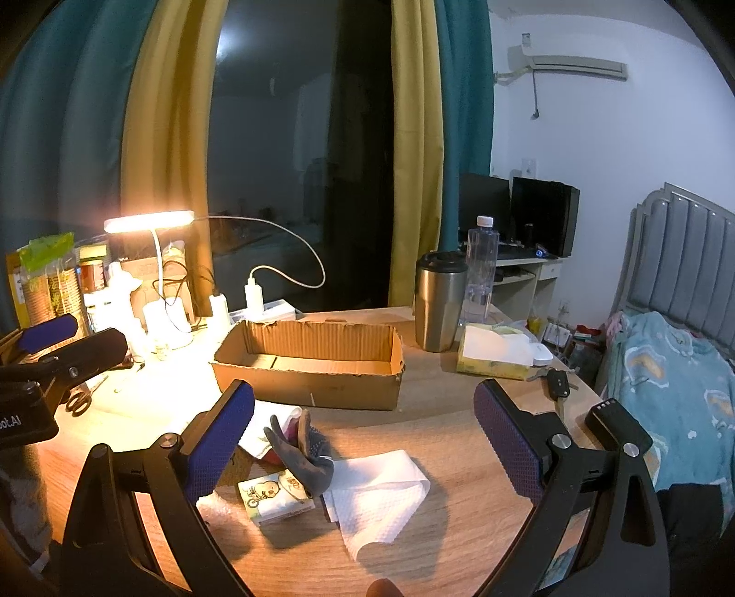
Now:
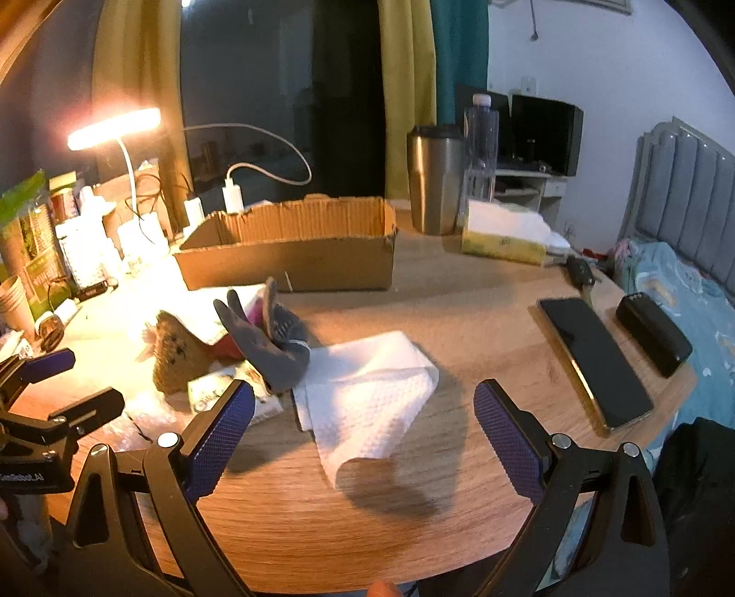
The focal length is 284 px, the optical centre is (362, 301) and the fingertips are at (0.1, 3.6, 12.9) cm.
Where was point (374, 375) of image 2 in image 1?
[383, 485]
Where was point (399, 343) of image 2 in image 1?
[402, 461]
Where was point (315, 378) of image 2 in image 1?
[339, 485]
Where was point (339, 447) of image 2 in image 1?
[358, 534]
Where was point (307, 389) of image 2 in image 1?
[333, 493]
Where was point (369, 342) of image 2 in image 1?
[379, 459]
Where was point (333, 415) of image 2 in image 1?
[353, 512]
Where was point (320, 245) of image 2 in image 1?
[341, 379]
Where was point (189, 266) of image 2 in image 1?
[224, 375]
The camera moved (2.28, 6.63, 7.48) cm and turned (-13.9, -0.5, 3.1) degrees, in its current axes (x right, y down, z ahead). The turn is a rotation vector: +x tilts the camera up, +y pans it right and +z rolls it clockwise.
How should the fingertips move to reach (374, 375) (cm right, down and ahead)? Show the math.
Match in image 1: (383, 485)
Lens distortion: too large to triangulate
Depth by eye ≈ 20.2 cm
Right of the camera ≈ 0.9 cm
Down from the camera ≈ 5.5 cm
Offset = (right, down, depth) - fingertips = (0.9, 5.5, 20.2) - (0.1, 3.6, 12.9) = (0.8, 1.9, 7.3) cm
If I closed now, would that point be between the fingertips? no
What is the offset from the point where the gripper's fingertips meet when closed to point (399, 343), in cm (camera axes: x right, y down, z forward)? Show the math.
Match in image 1: (402, 461)
Lens distortion: too large to triangulate
Depth by eye ≈ 22.9 cm
Right of the camera ≈ 3.1 cm
Down from the camera ≈ 3.5 cm
Offset = (right, down, depth) - fingertips = (3.1, 3.5, 22.9) - (0.1, 3.6, 12.9) = (3.0, -0.1, 10.0) cm
If I closed now, would that point be between the fingertips? no
